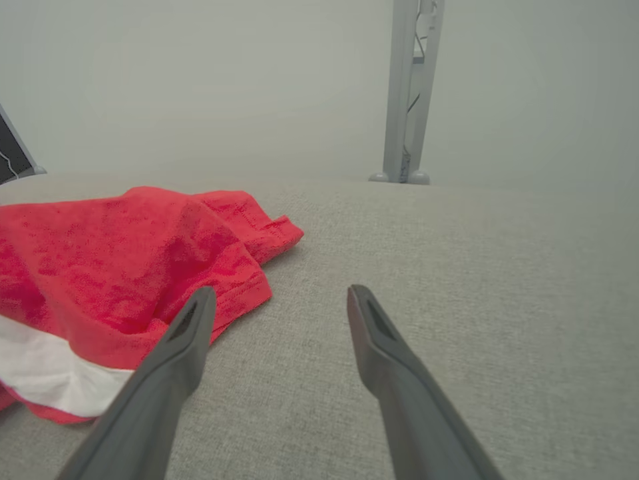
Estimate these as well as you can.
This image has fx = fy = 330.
Q1. From the camera's point of view, how much farther is the surface at x=518, y=237 than the surface at x=220, y=335? In m, please. Answer in a sentence.
A1. The surface at x=518, y=237 is farther by 0.079 m.

Q2. From the camera's point of view, how much farther is the surface at x=530, y=275 than the surface at x=34, y=246? In m, please. Answer in a sentence.
A2. The surface at x=530, y=275 is farther by 0.088 m.

Q3. From the camera's point of view, how much farther is the surface at x=584, y=189 than the surface at x=503, y=417? In m, please. Answer in a sentence.
A3. The surface at x=584, y=189 is farther by 0.454 m.

